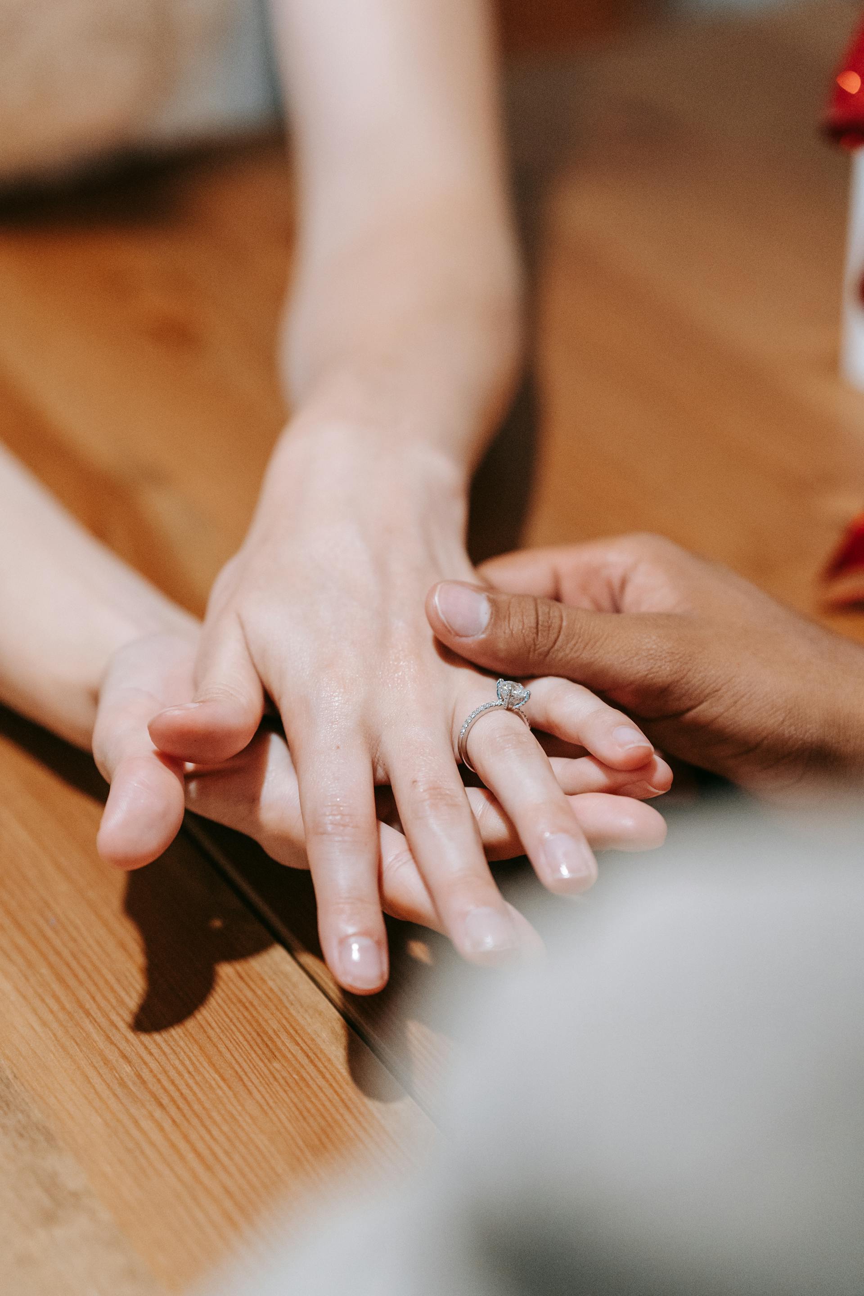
- line length the diamond solitaire ring at (503, 704) to point (701, 845) (centimetres): 5.3
- true distance point (782, 853) to point (303, 3) (centimetres): 31.1
- the diamond solitaire ring at (503, 704) depth (from camera) (centimetres): 35.5
- foreground pick, point (79, 857) vs point (303, 3): point (79, 857)
- range to point (782, 853) (centimetres): 36.4
- camera-to-point (701, 845) distance (centimetres): 36.5
